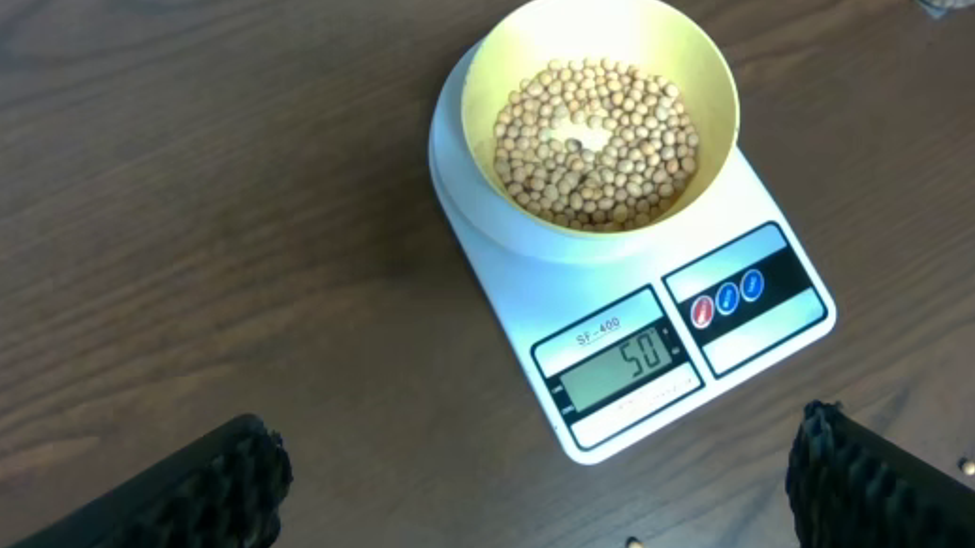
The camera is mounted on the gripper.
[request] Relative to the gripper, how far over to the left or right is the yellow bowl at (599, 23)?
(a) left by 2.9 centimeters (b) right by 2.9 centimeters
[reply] b
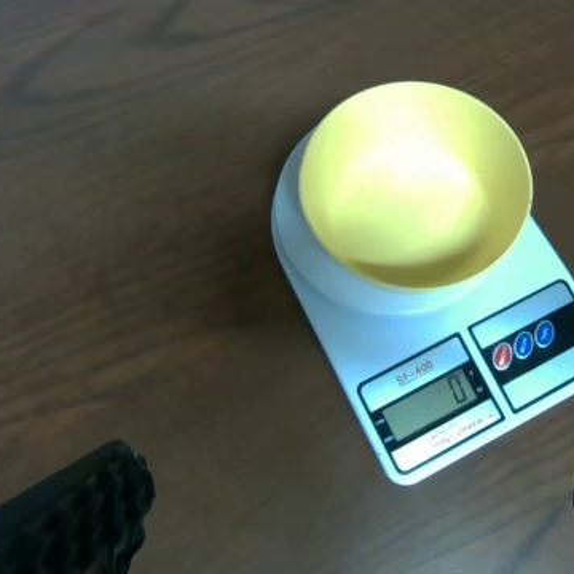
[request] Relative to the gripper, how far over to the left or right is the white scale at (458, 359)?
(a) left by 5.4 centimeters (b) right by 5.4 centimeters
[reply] b
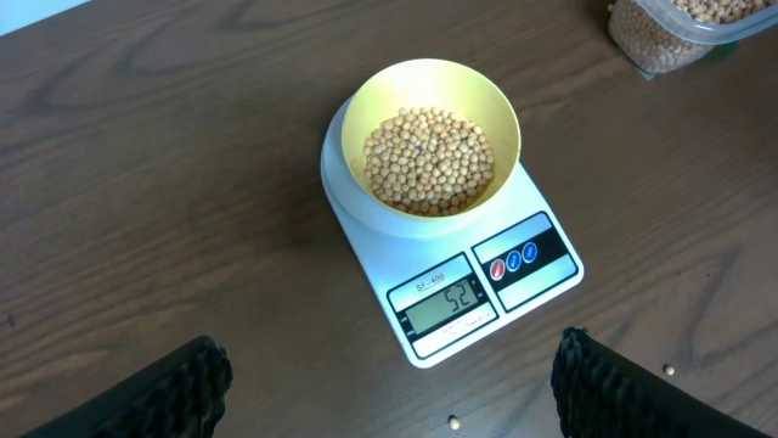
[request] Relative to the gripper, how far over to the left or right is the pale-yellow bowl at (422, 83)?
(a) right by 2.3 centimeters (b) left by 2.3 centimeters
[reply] a
